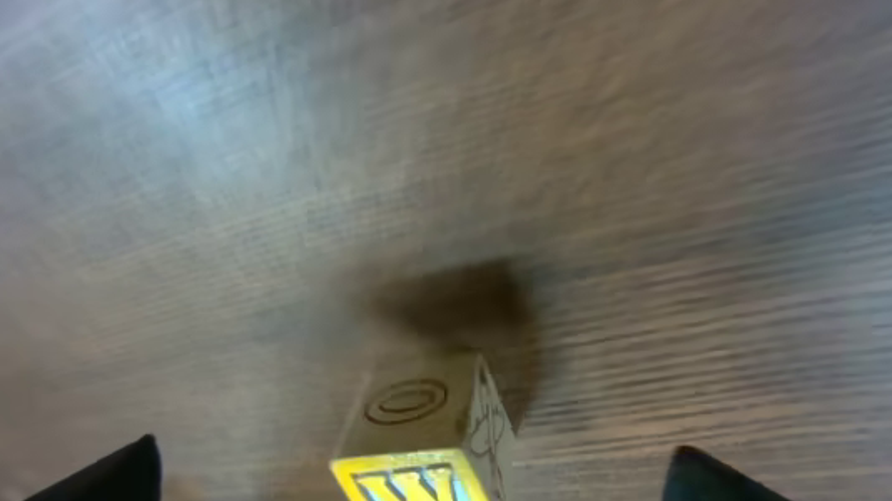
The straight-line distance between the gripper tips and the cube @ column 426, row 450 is 8 mm.
